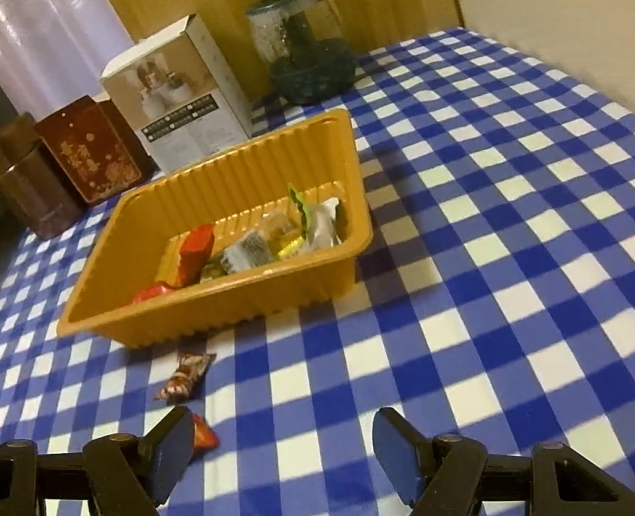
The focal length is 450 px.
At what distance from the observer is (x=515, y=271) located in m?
0.306

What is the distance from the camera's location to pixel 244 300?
1.105ft

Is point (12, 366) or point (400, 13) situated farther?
point (400, 13)

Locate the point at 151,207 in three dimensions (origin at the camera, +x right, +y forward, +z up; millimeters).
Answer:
(-184, 493, 59)

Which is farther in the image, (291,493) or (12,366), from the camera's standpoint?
(12,366)

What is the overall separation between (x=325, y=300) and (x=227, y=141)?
0.347m

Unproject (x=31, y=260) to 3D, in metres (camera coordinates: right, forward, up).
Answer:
(-0.449, 0.628, 0.006)

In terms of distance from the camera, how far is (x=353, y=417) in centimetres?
27.0

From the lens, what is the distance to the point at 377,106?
0.563 m

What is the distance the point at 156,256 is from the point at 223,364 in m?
0.198

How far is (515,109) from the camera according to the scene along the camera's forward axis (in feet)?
1.500

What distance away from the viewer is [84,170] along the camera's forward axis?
0.628 metres

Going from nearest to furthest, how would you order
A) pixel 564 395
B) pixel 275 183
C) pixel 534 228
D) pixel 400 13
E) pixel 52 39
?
pixel 564 395 < pixel 534 228 < pixel 275 183 < pixel 400 13 < pixel 52 39

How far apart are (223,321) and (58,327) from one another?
14.6 cm

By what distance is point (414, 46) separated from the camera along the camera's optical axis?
68.1cm

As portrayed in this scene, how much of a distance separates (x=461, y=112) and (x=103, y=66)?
4.419 ft

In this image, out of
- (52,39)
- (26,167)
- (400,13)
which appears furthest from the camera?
(52,39)

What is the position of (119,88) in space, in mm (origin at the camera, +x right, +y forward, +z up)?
(-251, 535, 228)

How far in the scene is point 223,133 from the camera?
60.1 centimetres

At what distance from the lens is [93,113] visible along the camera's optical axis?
1.892ft

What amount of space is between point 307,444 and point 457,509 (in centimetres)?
21.6

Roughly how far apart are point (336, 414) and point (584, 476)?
217mm

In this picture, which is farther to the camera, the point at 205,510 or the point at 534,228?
the point at 534,228
